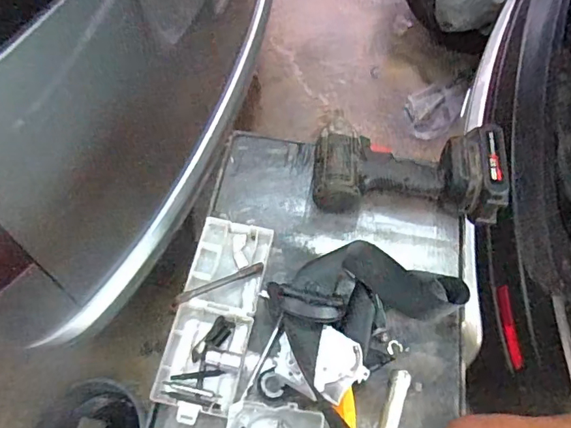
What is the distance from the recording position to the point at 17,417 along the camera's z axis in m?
1.36

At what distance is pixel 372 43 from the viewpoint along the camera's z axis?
6.984 feet

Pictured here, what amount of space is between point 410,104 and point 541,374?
117.1cm

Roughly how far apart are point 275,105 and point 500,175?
57.96 inches

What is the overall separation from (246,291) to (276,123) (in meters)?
1.38

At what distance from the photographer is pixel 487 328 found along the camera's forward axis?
1.11 m

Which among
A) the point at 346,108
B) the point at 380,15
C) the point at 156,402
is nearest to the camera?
the point at 156,402

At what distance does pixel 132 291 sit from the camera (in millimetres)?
1178

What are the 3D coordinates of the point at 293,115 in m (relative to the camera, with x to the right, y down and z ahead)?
(0.031, -0.389, 1.915)

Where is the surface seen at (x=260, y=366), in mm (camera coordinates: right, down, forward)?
(-28, 170, 542)

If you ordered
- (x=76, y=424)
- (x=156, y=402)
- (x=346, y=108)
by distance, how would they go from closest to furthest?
(x=156, y=402) → (x=76, y=424) → (x=346, y=108)

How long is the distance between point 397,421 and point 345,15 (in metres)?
2.11

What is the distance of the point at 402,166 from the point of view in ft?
2.07

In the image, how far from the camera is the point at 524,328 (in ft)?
3.39

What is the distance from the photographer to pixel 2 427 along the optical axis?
1350mm

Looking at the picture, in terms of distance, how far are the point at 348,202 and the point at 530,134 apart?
69.7 centimetres

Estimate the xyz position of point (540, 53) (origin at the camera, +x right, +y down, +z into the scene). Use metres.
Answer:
(0.616, -0.390, 1.178)

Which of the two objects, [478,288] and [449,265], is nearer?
[449,265]

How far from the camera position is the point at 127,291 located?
116.0cm

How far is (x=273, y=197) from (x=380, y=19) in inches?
72.17

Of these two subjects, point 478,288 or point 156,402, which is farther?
point 478,288

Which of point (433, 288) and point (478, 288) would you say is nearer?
point (433, 288)

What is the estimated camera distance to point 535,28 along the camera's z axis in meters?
1.22
